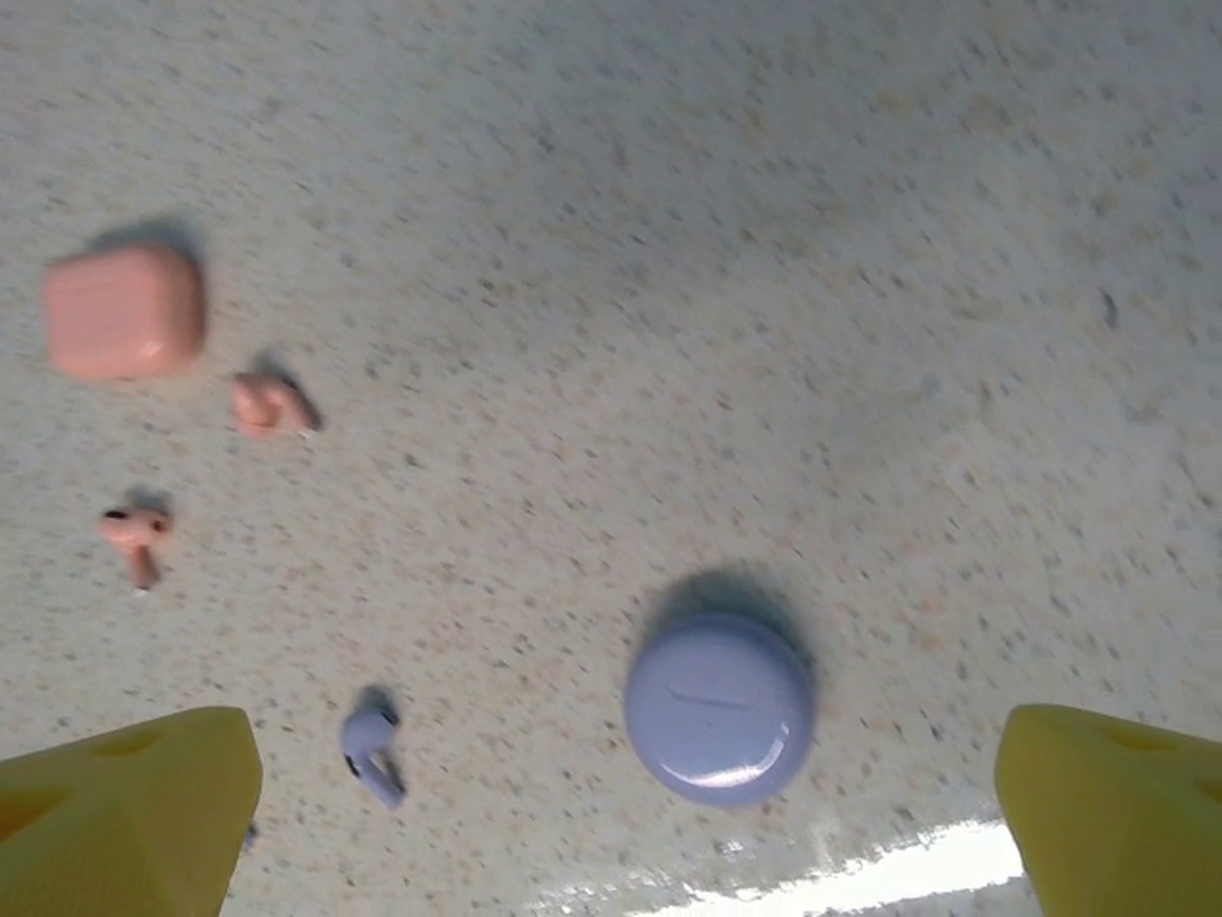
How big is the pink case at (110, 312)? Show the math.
Actual size ≈ 5.5 cm
Endpoints: (46, 318), (204, 305)
Size in pixels = √((204 - 46)² + (318 - 305)²) = 159 px
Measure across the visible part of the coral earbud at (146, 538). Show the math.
Actual size ≈ 1.9 cm
Endpoints: (123, 553), (170, 525)
Size in pixels = √((170 - 123)² + (553 - 525)²) = 55 px
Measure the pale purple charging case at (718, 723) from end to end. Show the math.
Actual size ≈ 4.7 cm
Endpoints: (718, 614), (718, 805)
Size in pixels = 805 - 614 = 191 px
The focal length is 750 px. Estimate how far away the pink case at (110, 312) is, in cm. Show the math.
Depth = focal length · actual size / size in pixels = 750 · 5.5 / 159 = 25.9 cm
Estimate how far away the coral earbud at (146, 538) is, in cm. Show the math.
Depth = focal length · actual size / size in pixels = 750 · 1.9 / 55 = 25.9 cm
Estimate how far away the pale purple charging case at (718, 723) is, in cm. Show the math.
Depth = focal length · actual size / size in pixels = 750 · 4.7 / 191 = 18.5 cm
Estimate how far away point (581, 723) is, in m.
0.217
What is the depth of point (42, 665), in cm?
29.0
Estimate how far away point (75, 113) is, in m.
0.276
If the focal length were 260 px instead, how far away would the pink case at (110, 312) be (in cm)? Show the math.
Depth = focal length · actual size / size in pixels = 260 · 5.5 / 159 = 9.0 cm
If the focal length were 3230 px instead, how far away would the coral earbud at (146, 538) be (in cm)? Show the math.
Depth = focal length · actual size / size in pixels = 3230 · 1.9 / 55 = 111.6 cm
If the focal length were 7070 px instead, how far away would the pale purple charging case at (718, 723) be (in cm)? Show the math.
Depth = focal length · actual size / size in pixels = 7070 · 4.7 / 191 = 174.0 cm
